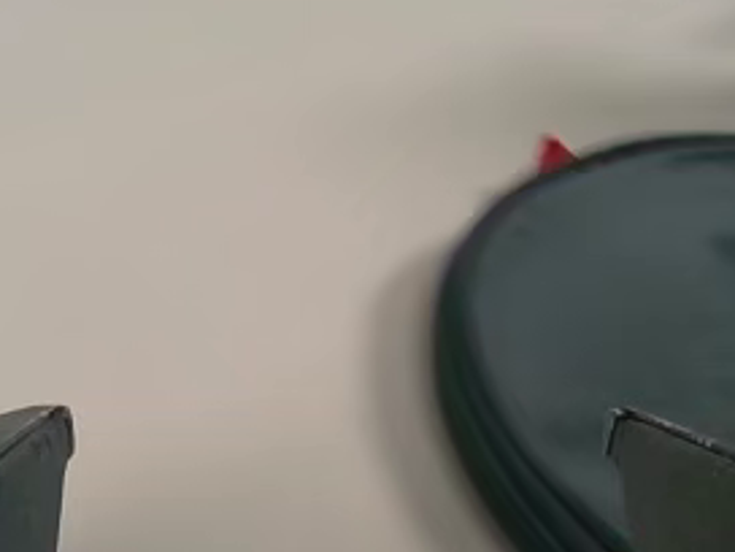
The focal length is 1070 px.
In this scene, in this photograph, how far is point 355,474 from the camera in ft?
0.703

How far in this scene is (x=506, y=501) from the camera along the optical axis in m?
0.201

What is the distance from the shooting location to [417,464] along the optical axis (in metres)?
0.220

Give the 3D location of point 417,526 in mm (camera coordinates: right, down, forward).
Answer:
(10, 49, 205)

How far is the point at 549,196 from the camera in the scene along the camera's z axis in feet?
0.933

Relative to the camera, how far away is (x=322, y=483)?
211mm

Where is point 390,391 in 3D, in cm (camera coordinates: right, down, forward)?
(0.5, 2.6, 23.7)

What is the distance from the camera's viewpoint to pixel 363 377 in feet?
0.788

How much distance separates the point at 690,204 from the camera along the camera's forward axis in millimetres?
292

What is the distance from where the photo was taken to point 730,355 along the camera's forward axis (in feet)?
0.797

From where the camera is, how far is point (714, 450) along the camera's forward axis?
0.090 meters
